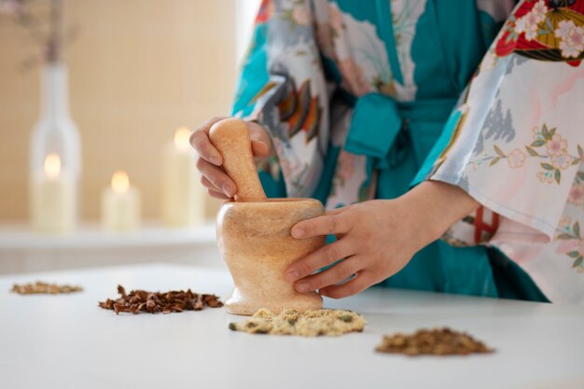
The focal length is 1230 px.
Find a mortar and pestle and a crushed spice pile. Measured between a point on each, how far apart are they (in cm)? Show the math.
Mortar and pestle: pixel (259, 230), depth ≈ 126.3 cm
Crushed spice pile: pixel (301, 323), depth ≈ 117.3 cm
Offset across the image ≈ 9.5 cm
Depth offset = 126.3 - 117.3 = 9.0 cm
Total distance = √(offset across the image² + depth offset²) = √(9.5² + 9.0²) = 13.1 cm
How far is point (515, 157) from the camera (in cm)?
140.5
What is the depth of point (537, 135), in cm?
141.9
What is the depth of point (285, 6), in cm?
175.3
